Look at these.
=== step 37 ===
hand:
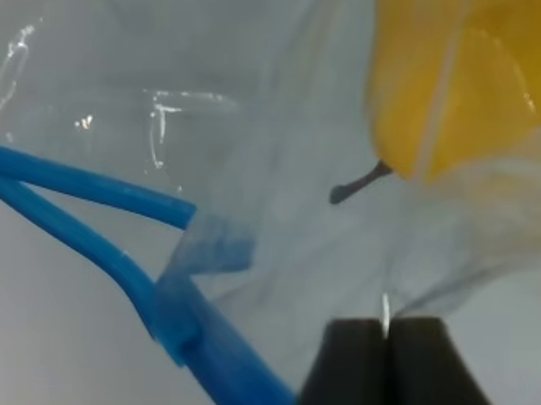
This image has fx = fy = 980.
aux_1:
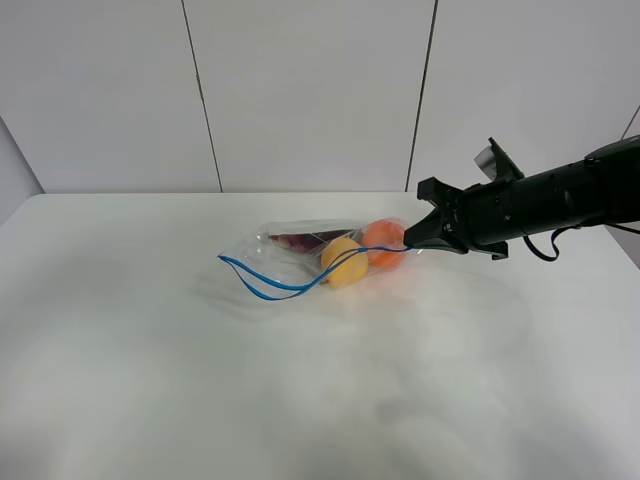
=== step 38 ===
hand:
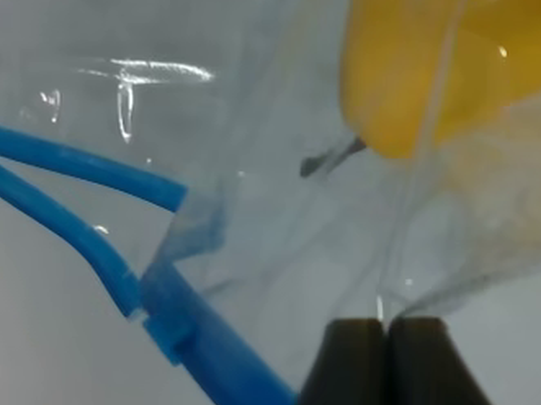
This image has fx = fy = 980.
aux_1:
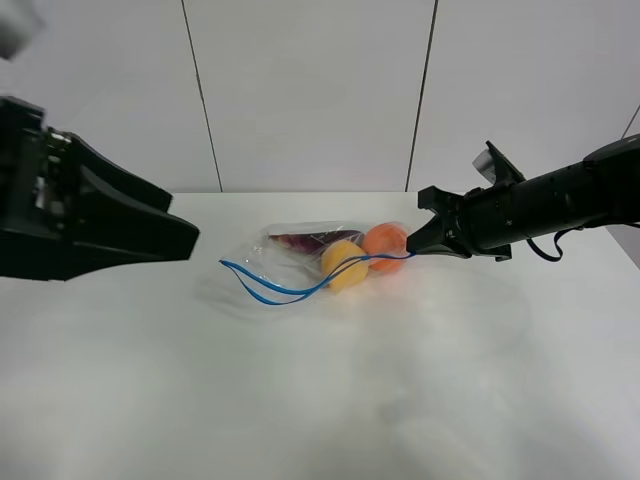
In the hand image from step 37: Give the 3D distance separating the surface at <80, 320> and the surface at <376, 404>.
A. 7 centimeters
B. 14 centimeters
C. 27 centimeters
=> C. 27 centimeters
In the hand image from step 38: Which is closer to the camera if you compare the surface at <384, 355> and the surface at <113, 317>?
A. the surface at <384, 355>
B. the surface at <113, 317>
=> A. the surface at <384, 355>
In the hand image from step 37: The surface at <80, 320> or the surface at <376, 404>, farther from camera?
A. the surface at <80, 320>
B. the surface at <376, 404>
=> A. the surface at <80, 320>
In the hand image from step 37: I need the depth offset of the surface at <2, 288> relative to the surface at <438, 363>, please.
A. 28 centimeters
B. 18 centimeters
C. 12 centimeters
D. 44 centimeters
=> A. 28 centimeters
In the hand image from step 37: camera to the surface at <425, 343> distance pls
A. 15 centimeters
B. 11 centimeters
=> B. 11 centimeters
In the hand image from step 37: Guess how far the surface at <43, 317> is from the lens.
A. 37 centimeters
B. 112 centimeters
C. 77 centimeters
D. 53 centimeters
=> A. 37 centimeters
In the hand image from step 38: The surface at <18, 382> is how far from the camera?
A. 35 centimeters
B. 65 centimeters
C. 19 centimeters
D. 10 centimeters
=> A. 35 centimeters
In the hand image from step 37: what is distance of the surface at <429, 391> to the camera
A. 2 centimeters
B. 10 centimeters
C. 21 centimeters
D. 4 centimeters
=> B. 10 centimeters
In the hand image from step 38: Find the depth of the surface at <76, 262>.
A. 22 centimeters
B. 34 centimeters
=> B. 34 centimeters
